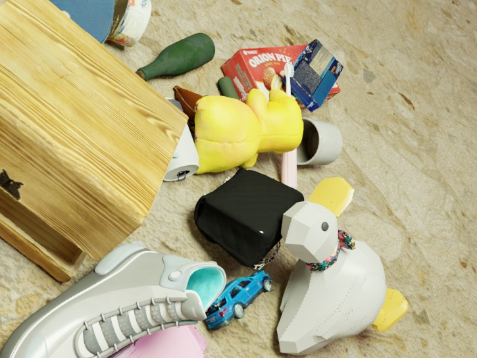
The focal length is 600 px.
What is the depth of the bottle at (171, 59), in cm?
99.7
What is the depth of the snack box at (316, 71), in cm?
112.1
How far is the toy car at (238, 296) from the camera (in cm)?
83.6
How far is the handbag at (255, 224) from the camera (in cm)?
89.5
